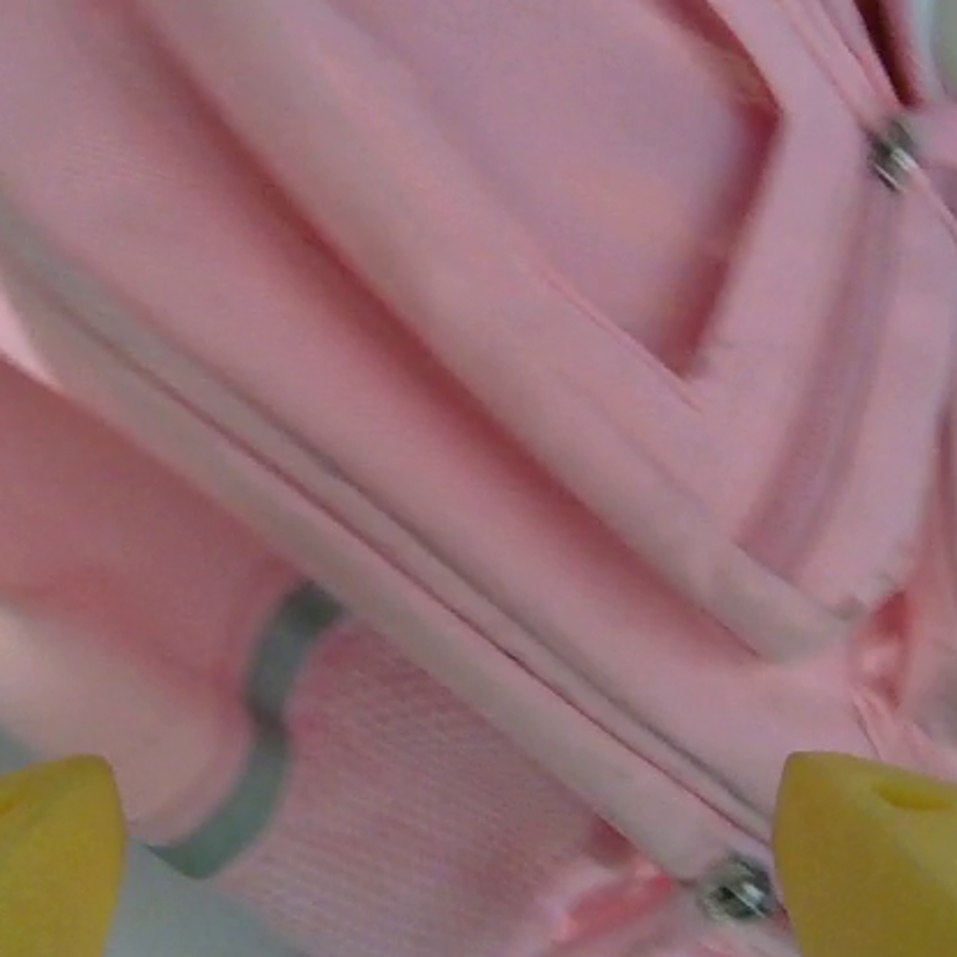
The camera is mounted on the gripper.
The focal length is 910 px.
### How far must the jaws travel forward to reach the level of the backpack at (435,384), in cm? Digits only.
5.0

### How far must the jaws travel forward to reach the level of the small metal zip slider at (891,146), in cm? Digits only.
14.0

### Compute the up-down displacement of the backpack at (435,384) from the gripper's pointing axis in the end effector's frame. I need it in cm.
up by 2.6

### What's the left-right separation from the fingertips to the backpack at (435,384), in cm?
left by 0.2

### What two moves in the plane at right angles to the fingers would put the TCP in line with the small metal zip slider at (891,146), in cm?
right by 9.7, up by 4.6

